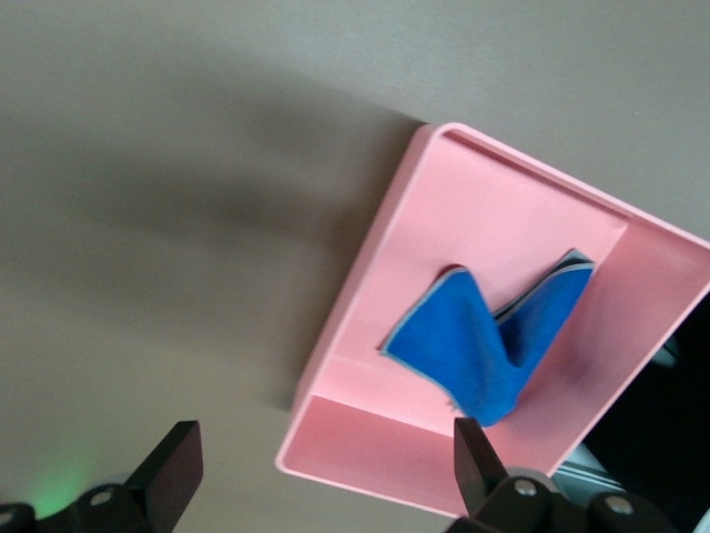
Looking at this photo, is point (42, 291) or point (99, 43) farther from where the picture was taken? Answer in JSON.
Answer: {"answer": "point (42, 291)"}
At what distance from the camera does point (384, 350) appear? (in mm) Answer in JSON.
Answer: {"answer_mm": 438}
Is point (625, 77) further back in the scene than point (161, 287)? Answer in JSON.
Answer: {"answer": false}
is the camera less than 300 mm away from point (168, 354)
Answer in JSON.
Answer: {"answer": false}
What distance separates point (42, 291) from point (161, 287)? (in mm) Answer in JSON.
Answer: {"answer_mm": 115}
Distance of point (252, 475) from camera < 270 mm? Answer in JSON.
Answer: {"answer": false}
